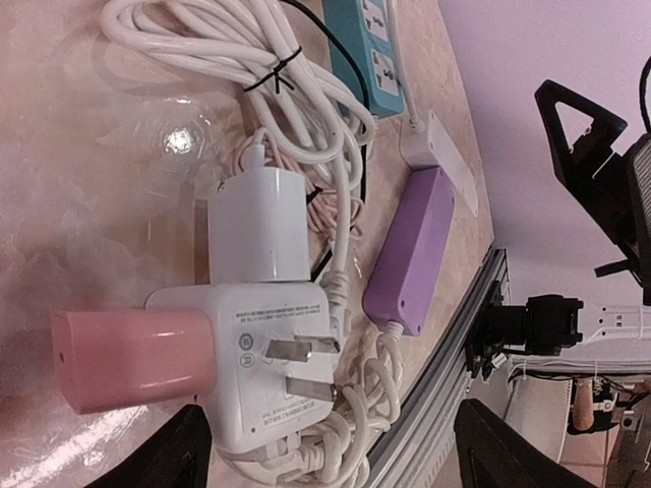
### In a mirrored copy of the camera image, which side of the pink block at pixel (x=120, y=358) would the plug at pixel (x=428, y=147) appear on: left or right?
Left

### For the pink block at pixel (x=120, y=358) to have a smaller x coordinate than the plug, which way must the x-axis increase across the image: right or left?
Right

